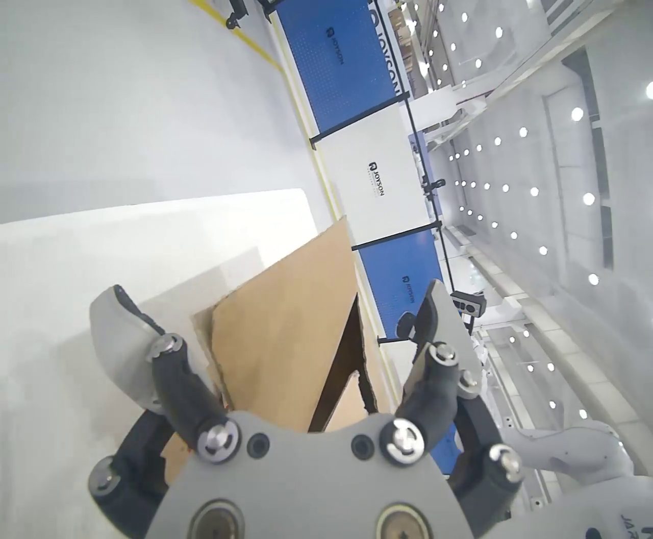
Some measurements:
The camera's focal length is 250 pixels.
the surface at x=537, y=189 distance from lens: 16.9 feet
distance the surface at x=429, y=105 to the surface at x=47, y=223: 21.6 feet
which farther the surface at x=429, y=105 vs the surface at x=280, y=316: the surface at x=429, y=105
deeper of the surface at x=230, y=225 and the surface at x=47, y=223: the surface at x=230, y=225
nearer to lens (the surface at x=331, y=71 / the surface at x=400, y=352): the surface at x=331, y=71
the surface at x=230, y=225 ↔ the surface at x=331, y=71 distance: 10.3 feet
